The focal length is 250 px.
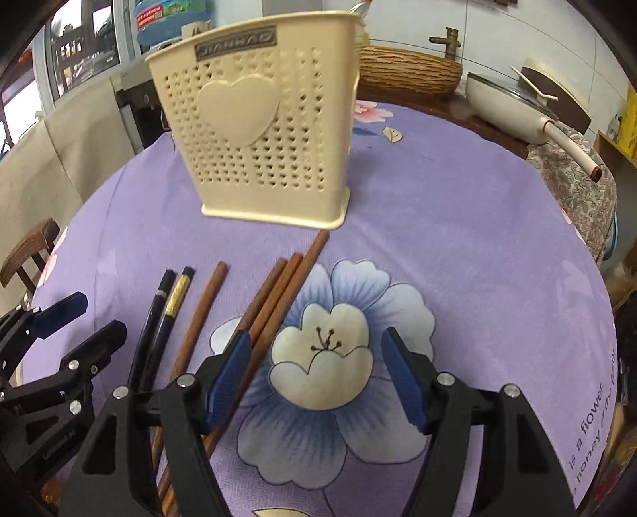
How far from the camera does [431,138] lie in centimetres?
30.0

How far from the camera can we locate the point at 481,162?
25.8 centimetres

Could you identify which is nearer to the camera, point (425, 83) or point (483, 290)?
point (483, 290)

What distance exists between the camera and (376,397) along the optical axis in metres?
0.11

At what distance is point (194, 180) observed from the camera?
0.578 feet

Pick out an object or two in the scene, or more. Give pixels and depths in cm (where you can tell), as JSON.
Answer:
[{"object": "purple floral tablecloth", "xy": [457, 222], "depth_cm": 18.5}, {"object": "cream pan", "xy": [513, 111]}, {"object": "woven basin", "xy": [410, 73], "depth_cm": 42.7}]

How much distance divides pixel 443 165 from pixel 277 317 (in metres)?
0.26

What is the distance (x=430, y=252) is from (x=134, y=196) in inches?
13.30

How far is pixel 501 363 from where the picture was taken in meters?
0.11

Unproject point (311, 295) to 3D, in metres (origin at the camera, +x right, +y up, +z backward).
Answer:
(-0.004, -0.016, -0.153)

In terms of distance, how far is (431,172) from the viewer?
238mm

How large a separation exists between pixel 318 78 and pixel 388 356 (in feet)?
0.47

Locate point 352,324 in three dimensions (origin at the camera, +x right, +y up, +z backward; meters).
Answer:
(0.020, -0.032, -0.139)

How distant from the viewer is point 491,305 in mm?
135

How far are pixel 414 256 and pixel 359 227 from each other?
0.05 m

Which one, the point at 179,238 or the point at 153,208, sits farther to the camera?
the point at 153,208

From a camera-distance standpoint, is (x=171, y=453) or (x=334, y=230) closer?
(x=171, y=453)

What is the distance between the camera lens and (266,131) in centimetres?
13.0
